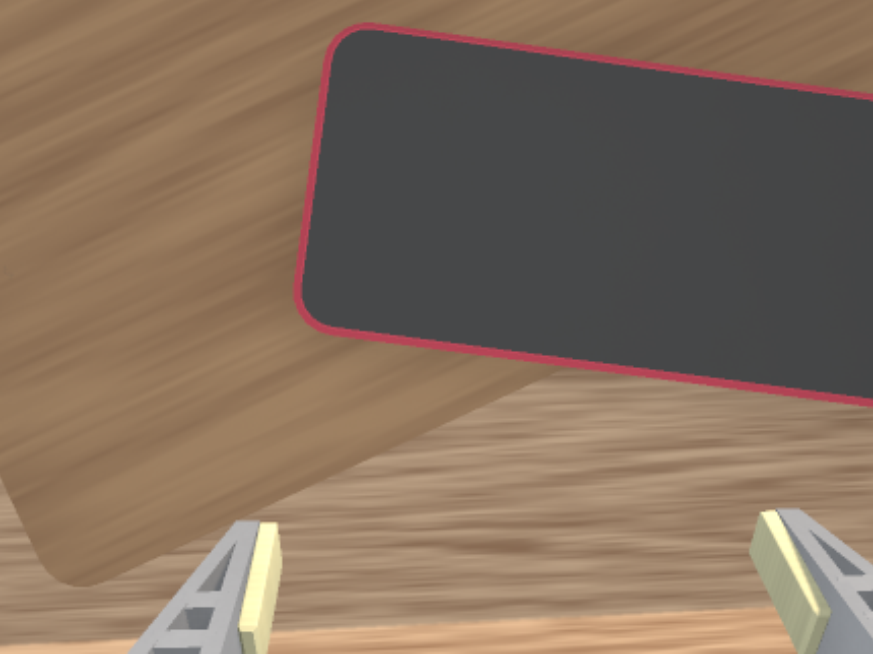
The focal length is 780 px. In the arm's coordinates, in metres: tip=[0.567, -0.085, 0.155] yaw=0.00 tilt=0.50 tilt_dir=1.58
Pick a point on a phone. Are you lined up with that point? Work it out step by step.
Phone: at (626, 216)
Spot straight below the gripper: (479, 439)
Error right in the picture ≈ 0.032 m
Error up in the picture ≈ 0.050 m
Picture right, in the arm's axes = (cos(yaw), sin(yaw)) = (cos(0.00), sin(0.00)) = (1.000, 0.000)
Picture up, in the arm's axes = (-sin(yaw), cos(yaw)) = (0.000, 1.000)
Move = error right × picture right + error up × picture up = 0.032 × (1.000, 0.000) + 0.050 × (0.000, 1.000) = (0.032, 0.050) m
New position = tip + move = (0.567, -0.085) + (0.032, 0.050) = (0.599, -0.035) m
Length of the move = √(0.032² + 0.050²) = 0.059 m
Lined up (within 0.02 m)? 0.059 ≥ 0.02, so no
